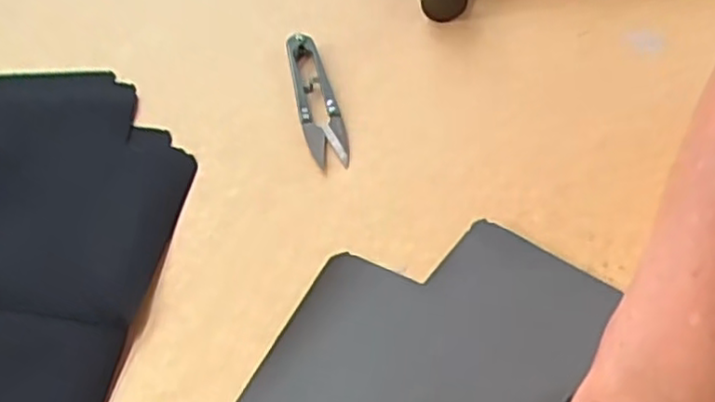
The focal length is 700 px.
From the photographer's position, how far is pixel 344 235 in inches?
13.62

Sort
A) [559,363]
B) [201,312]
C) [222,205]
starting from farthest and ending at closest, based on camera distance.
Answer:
1. [222,205]
2. [201,312]
3. [559,363]

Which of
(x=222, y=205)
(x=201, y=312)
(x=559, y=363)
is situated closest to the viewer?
(x=559, y=363)

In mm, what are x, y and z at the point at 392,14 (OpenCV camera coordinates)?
(22, -120, 449)

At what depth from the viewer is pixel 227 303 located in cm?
32.8

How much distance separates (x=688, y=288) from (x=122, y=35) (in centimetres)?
35.8

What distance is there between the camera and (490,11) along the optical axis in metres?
0.446

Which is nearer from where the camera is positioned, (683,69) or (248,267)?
(248,267)

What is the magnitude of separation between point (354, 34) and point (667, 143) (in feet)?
0.654

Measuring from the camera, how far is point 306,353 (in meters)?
0.308

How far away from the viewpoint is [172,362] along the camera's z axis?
0.311 m

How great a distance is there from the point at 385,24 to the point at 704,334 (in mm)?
275

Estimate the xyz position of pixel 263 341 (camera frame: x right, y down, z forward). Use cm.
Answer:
(-4.2, 6.3, 31.4)

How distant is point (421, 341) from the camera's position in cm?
30.8

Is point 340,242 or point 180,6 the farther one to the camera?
point 180,6

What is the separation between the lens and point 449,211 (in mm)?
349

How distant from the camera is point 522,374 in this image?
29.3 centimetres

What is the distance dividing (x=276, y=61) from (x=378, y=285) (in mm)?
173

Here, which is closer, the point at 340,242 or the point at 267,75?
the point at 340,242

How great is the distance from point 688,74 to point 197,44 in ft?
0.951

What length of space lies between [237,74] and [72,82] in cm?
10.5

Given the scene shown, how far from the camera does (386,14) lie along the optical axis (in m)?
0.450

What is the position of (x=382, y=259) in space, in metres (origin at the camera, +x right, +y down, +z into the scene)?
(0.012, 0.028, 0.337)
